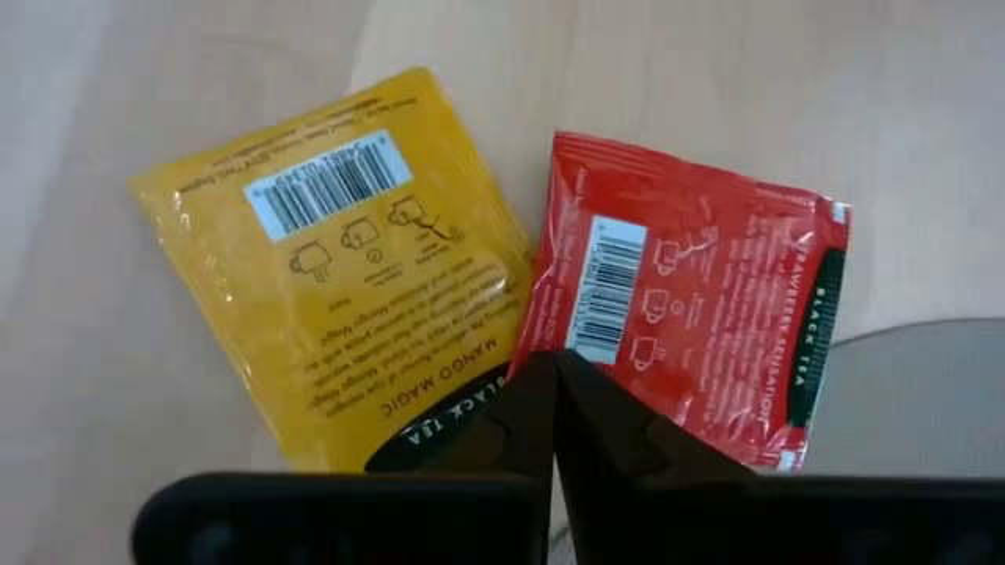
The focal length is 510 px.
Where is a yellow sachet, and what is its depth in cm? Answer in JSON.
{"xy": [339, 250], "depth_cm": 10.1}
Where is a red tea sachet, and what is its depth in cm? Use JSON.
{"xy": [690, 320], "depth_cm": 11.4}
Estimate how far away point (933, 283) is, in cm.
13.7
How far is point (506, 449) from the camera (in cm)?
6.4
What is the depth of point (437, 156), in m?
0.109
